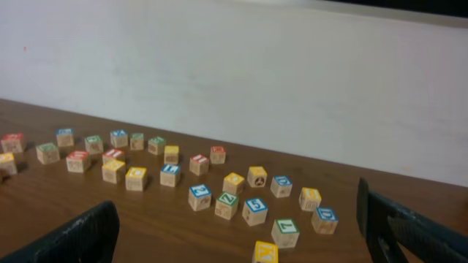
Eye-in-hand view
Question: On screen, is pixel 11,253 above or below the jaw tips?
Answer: Pixel 11,253 appears below the jaw tips in the picture.

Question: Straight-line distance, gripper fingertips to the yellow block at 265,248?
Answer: My estimate: 0.259 m.

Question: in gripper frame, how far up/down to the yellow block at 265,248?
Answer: Go 0.206 m down.

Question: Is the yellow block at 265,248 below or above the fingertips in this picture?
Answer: The yellow block at 265,248 appears below the fingertips in the picture.

